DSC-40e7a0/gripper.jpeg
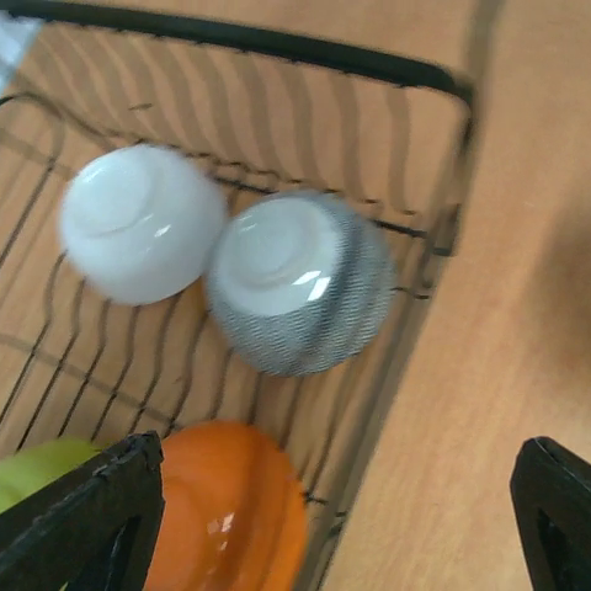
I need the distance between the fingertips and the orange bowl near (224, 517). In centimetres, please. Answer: 16.7cm
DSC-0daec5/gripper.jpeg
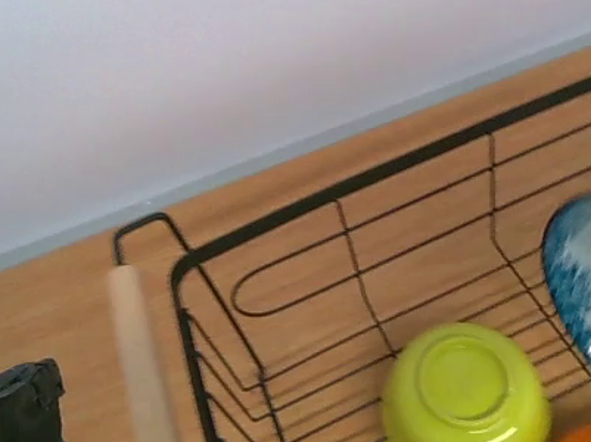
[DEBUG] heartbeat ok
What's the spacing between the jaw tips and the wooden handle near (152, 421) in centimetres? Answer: 18.1cm
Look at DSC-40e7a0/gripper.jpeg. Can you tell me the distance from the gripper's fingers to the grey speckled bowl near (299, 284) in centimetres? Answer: 15.5cm
